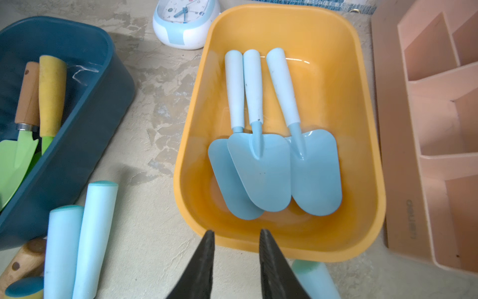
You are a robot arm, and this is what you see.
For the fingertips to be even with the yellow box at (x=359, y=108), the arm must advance 9.8 cm.
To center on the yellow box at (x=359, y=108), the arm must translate right.
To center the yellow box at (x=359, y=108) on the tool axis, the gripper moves 11.6 cm right and 4.8 cm up.
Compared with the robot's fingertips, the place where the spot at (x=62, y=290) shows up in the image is lower.
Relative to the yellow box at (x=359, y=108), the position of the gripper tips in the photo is lower.
